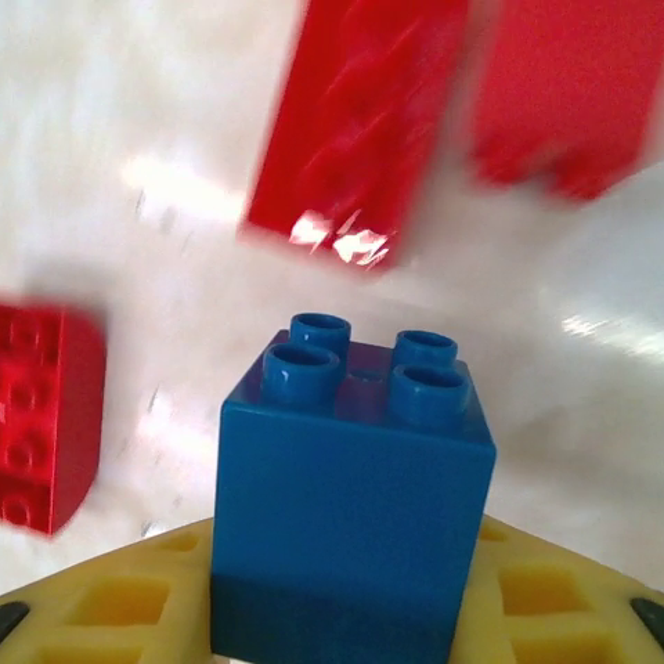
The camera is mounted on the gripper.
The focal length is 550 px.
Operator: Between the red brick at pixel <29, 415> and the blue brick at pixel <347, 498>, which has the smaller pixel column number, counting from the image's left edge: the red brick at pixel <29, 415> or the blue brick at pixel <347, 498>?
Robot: the red brick
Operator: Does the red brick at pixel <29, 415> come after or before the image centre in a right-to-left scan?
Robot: after
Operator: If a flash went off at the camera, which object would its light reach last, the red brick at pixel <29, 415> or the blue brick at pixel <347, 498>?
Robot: the red brick
